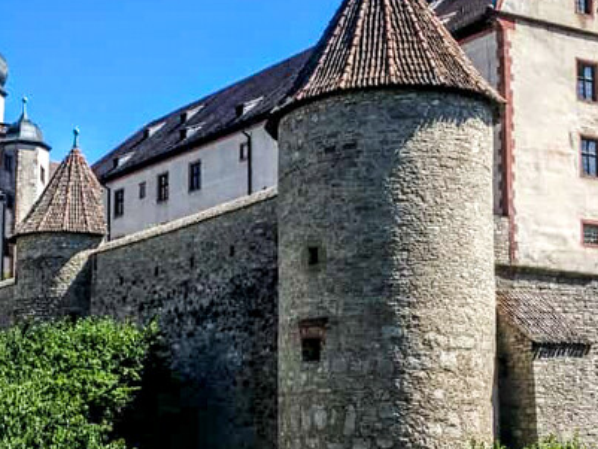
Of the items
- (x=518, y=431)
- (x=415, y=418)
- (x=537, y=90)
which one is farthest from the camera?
(x=537, y=90)

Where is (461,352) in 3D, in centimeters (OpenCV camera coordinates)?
(237, 189, 1454)

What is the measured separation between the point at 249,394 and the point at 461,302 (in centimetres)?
513

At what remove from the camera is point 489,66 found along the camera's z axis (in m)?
24.2

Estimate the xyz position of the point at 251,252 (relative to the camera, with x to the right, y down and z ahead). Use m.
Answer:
(-0.91, 0.54, 18.53)

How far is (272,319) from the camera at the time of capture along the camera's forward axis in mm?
17780

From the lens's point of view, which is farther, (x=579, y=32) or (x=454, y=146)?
(x=579, y=32)

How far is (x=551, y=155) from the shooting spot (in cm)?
2427

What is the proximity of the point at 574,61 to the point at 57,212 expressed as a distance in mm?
13488

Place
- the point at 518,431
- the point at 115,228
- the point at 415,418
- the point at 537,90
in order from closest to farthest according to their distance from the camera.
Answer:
the point at 415,418 < the point at 518,431 < the point at 537,90 < the point at 115,228

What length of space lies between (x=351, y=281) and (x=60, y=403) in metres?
5.46

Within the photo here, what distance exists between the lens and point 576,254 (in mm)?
23935

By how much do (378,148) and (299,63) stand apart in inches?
829

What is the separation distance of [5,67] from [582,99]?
44726mm

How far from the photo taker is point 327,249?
14983 mm

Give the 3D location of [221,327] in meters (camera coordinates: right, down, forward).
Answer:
(-1.53, 2.03, 19.02)

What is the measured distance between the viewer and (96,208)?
968 inches

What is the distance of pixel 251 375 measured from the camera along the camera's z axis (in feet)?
59.6

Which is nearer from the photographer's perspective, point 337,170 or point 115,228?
point 337,170

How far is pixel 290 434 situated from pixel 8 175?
129 ft

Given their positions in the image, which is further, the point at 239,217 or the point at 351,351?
the point at 239,217

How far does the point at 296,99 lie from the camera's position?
51.3 feet

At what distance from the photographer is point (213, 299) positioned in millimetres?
19392
